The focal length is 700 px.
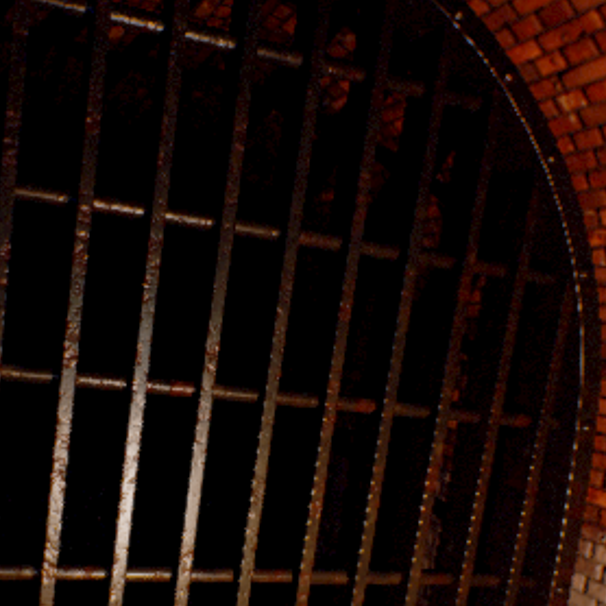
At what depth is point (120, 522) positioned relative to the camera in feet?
9.18

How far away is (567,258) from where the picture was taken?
3747 millimetres

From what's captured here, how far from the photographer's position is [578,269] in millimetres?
3749

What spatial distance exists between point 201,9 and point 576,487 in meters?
3.14

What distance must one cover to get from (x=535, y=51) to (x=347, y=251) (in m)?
1.13

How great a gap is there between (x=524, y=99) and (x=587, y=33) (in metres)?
0.43

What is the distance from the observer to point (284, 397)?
10.5ft

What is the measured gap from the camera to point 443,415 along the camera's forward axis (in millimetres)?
3490

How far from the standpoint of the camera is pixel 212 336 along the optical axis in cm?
298

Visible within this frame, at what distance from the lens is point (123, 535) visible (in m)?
2.80

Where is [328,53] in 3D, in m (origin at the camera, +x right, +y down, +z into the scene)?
(0.08, -1.32, 4.26)

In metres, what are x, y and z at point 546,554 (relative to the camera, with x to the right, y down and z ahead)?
(1.26, 1.37, 3.82)

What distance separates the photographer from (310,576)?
3.19m

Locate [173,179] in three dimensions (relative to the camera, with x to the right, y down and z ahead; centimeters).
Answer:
(-145, -125, 767)

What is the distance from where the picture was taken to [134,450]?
9.27 ft
